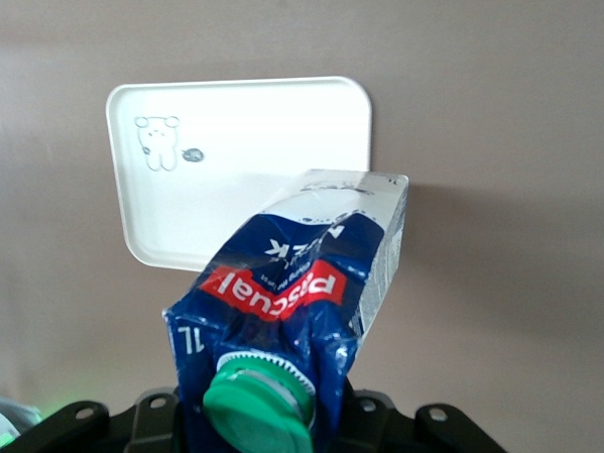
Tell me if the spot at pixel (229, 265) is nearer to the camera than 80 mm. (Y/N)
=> N.
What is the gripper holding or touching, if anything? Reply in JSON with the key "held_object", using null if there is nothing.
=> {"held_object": "blue and white carton with a green cap"}
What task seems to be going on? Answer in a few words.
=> Moving a milk carton, perhaps onto the tray
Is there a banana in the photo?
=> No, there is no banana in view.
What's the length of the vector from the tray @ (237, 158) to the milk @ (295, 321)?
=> Around 336 mm.
